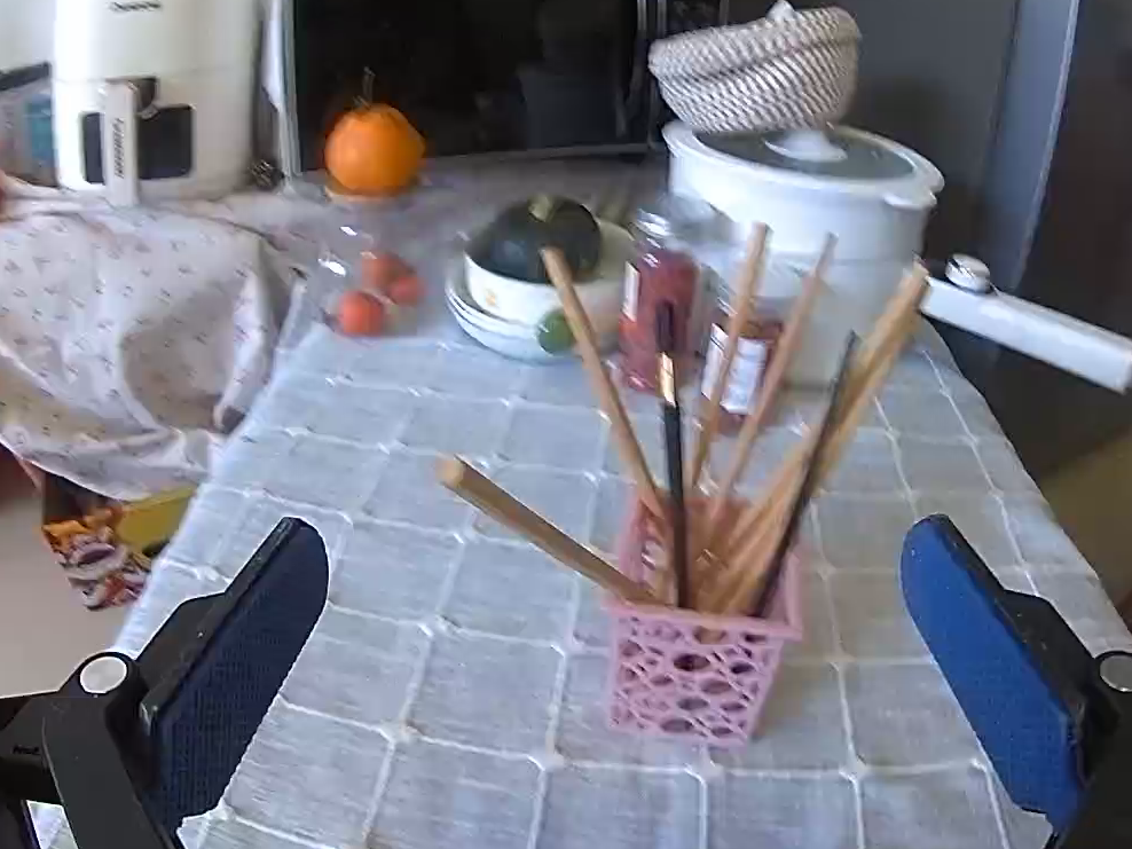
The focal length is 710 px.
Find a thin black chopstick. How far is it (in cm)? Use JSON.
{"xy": [806, 493], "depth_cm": 28.0}
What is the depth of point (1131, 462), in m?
0.98
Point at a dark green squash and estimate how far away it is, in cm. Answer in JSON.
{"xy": [513, 240], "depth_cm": 57.3}
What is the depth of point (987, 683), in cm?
7.8
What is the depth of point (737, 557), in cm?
29.3
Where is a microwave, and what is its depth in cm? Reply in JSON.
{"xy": [506, 22], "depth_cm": 62.2}
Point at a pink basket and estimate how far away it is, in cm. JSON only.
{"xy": [691, 674], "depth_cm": 26.7}
